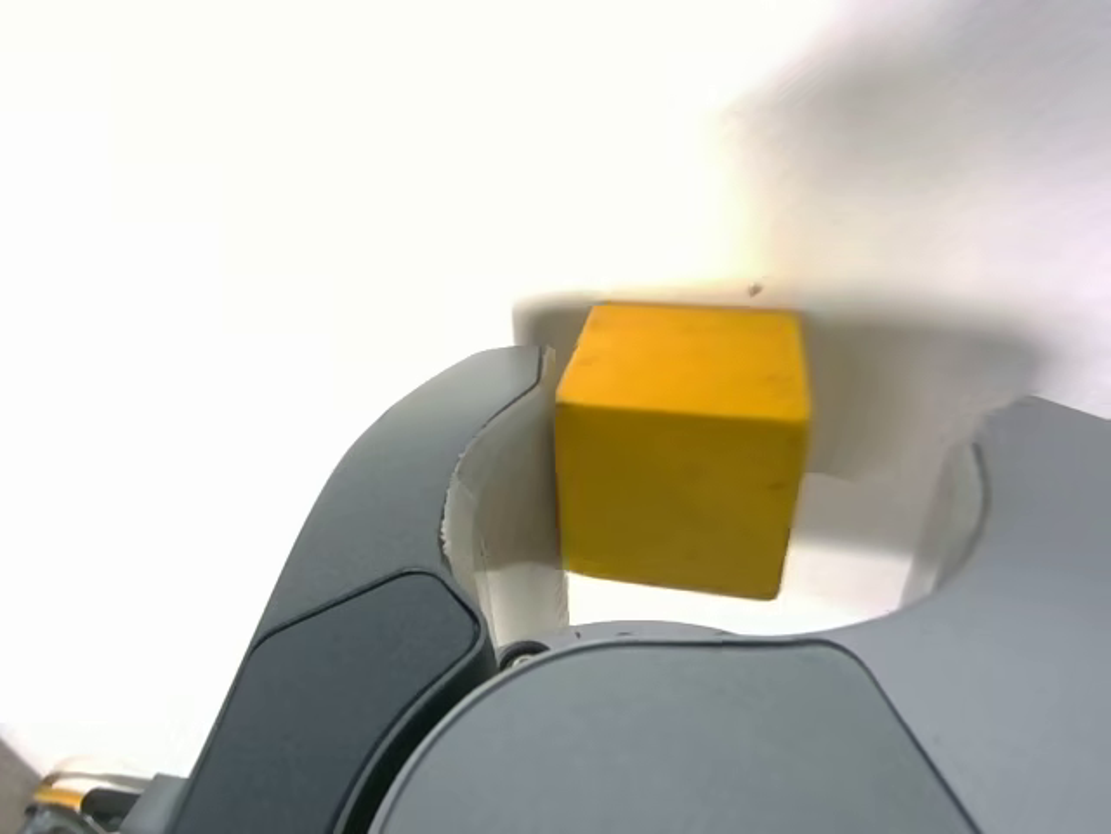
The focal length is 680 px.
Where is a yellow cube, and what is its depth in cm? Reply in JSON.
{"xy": [681, 400], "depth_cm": 10.3}
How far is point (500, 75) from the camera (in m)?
0.11
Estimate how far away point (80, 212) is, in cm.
15.0
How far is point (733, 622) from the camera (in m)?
0.18
